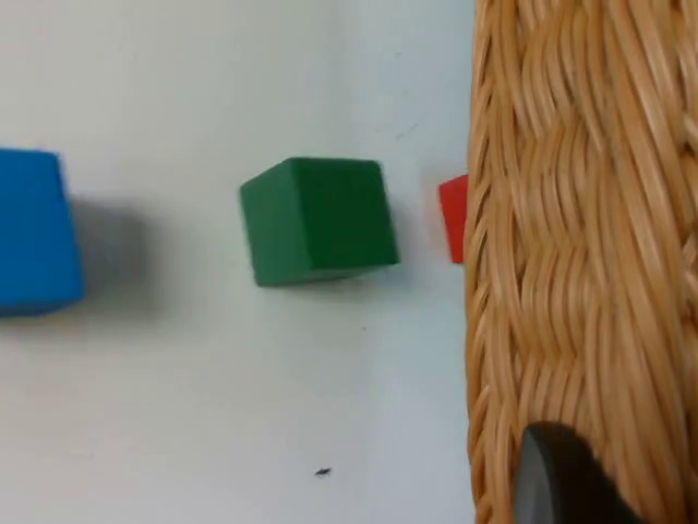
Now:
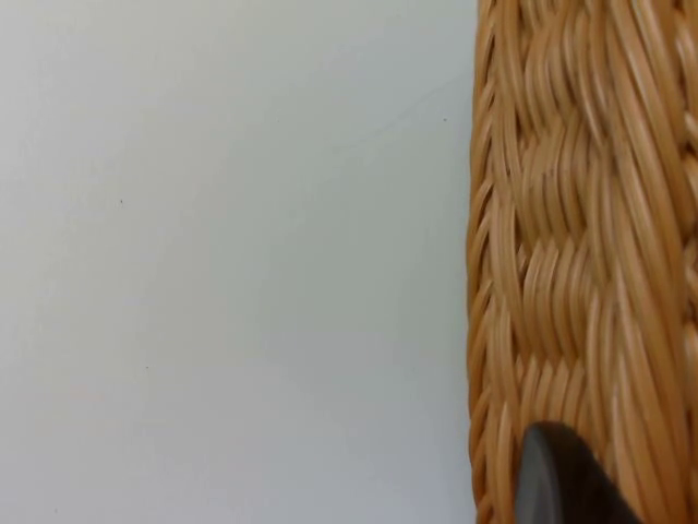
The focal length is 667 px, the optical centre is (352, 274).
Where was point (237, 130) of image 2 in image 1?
out of view
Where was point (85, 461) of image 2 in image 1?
out of view
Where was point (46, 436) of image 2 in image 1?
out of view
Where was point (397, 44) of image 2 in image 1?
out of view
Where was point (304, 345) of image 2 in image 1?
out of view
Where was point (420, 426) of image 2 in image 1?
out of view
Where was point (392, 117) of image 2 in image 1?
out of view
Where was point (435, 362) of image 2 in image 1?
out of view
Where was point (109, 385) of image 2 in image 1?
out of view
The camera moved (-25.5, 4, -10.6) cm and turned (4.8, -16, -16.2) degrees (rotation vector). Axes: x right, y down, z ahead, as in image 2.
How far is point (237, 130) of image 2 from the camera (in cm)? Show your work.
Match in image 1: out of view, so can't triangulate
Estimated depth ≈ 29.3 cm
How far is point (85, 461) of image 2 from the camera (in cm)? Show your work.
Match in image 1: out of view, so can't triangulate
Estimated depth ≈ 25.4 cm
